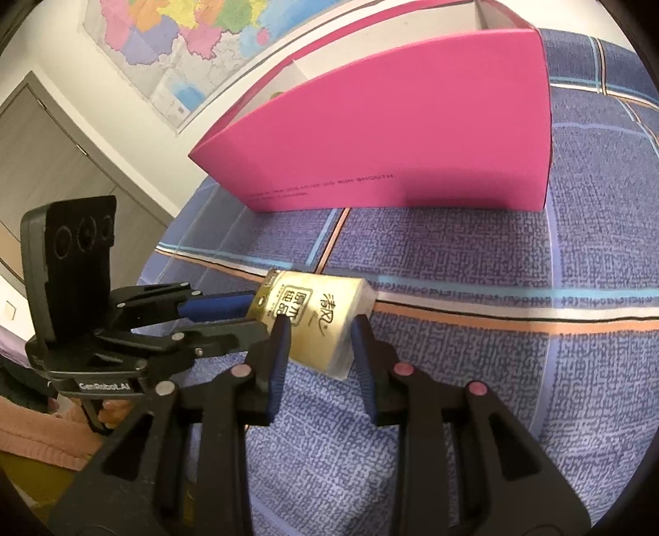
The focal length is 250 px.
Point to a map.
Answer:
(173, 45)

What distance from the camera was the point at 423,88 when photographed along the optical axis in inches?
3.30

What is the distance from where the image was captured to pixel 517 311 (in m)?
0.091

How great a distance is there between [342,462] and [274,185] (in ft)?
0.688

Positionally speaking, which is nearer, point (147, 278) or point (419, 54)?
point (419, 54)

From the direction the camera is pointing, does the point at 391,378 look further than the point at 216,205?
No

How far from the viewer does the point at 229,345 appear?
0.404ft

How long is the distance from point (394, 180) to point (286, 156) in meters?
0.077

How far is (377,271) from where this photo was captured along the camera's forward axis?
0.152m

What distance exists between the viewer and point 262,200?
249mm

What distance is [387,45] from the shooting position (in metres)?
0.229

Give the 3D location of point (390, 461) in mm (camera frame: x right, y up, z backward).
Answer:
(32, -92, -85)

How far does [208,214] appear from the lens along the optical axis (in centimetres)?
38.8

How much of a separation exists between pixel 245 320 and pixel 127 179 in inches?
58.81

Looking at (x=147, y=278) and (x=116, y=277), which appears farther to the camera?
(x=116, y=277)

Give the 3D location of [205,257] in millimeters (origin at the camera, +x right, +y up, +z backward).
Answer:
(-148, 2, -302)

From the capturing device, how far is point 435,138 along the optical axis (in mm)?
106

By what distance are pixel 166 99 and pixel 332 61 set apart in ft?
1.772
